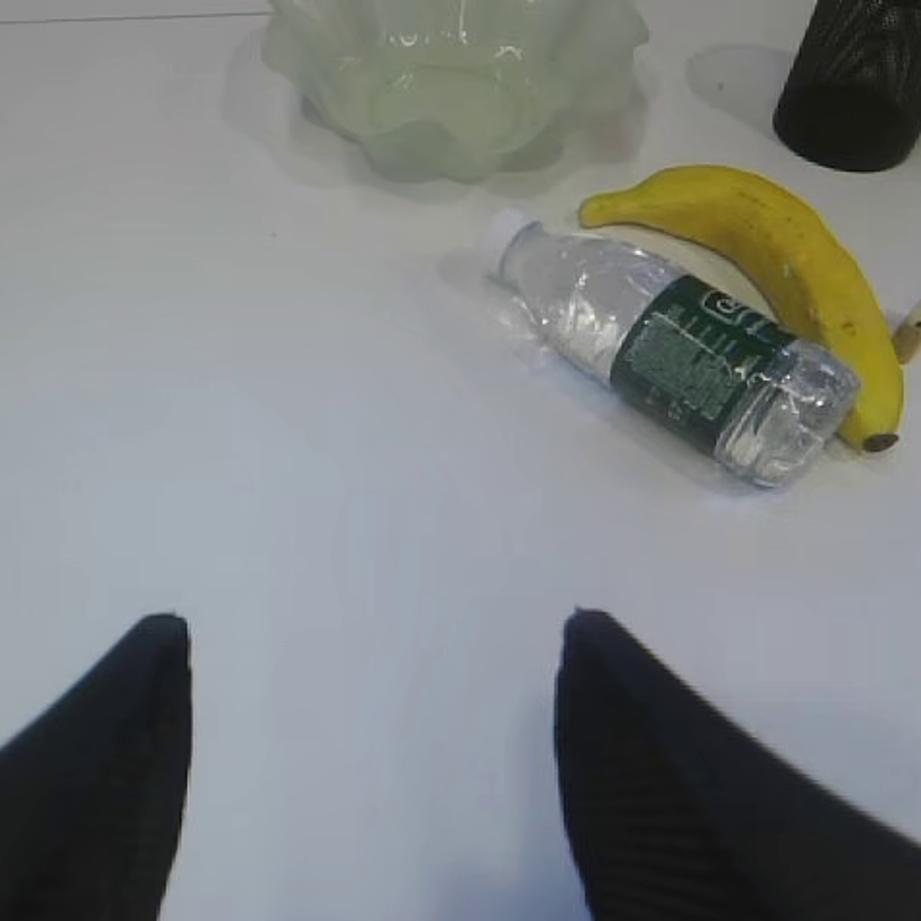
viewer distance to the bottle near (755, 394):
37.7 cm
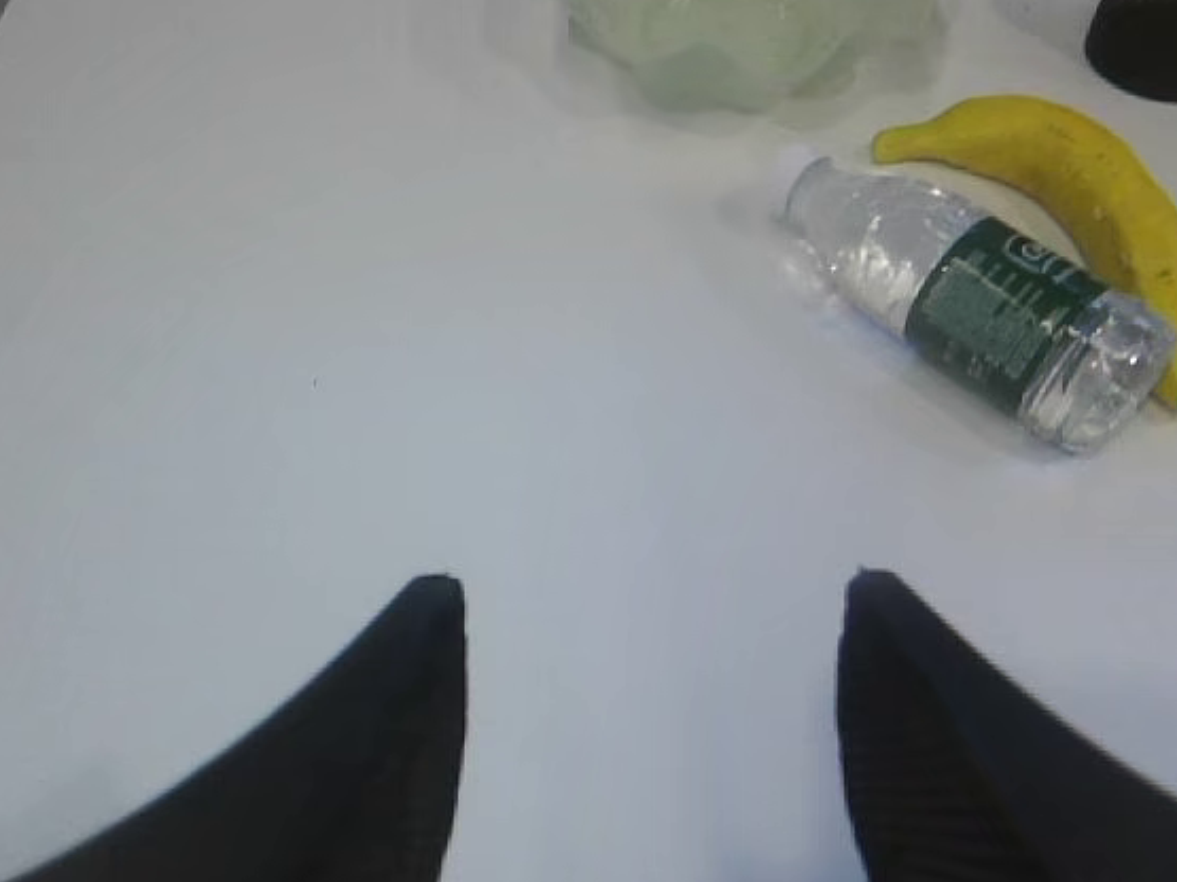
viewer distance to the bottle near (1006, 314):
38.8 cm
